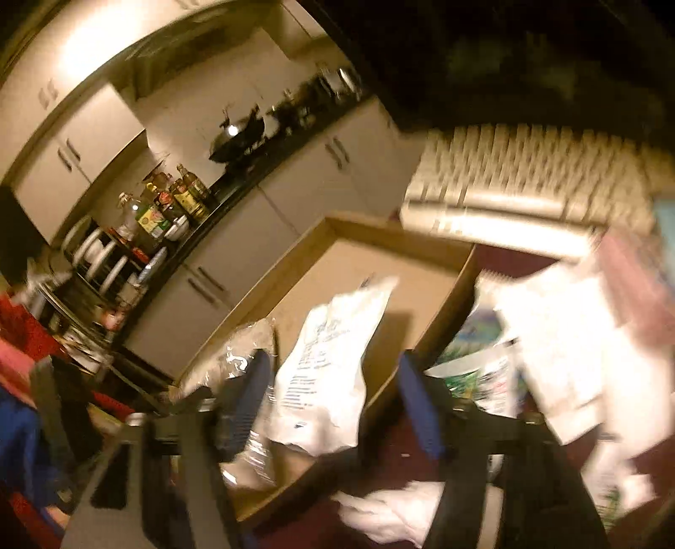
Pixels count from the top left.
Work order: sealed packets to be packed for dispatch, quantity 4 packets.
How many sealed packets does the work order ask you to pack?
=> 4 packets
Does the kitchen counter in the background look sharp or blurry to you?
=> Blurry
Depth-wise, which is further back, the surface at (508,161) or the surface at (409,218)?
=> surface at (409,218)
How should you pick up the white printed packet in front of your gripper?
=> Grip it gently by its middle so the thin packaging doesn't tear or slip.
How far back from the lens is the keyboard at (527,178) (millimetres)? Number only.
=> 186
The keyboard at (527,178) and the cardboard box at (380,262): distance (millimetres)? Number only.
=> 183
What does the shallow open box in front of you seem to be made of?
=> Cardboard
